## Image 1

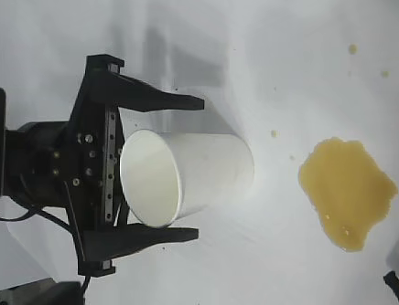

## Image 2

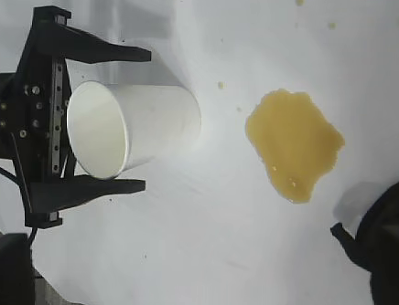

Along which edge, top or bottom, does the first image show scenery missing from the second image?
top
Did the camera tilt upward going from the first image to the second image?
no
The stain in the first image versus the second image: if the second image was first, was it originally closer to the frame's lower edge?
no
